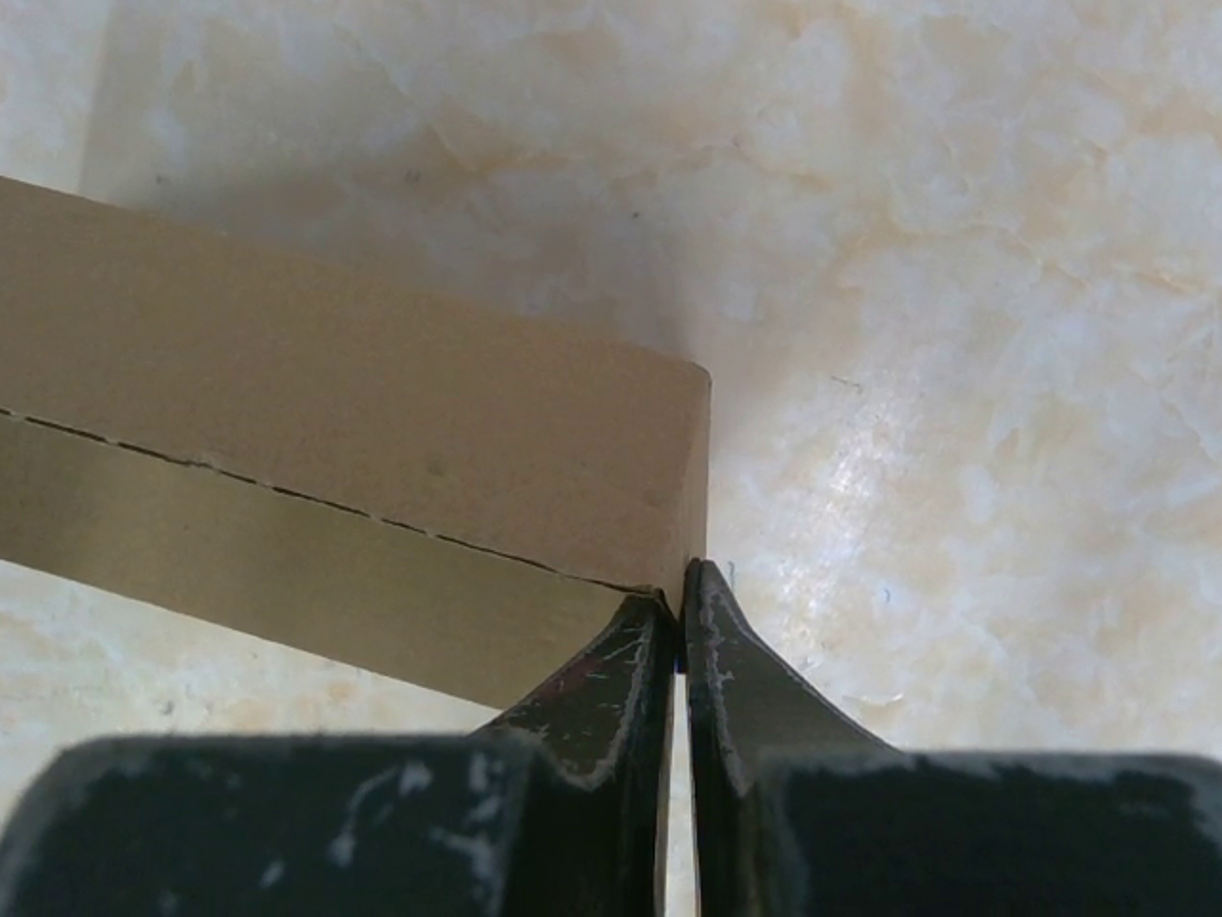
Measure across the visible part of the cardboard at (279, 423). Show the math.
Physical span ≈ 7.8 cm
Edges: (227, 625), (321, 265)
Span in the image = √((321 - 227)² + (625 - 265)²) = 372 px
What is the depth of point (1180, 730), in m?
0.369
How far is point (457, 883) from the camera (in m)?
0.030
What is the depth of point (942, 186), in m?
0.311
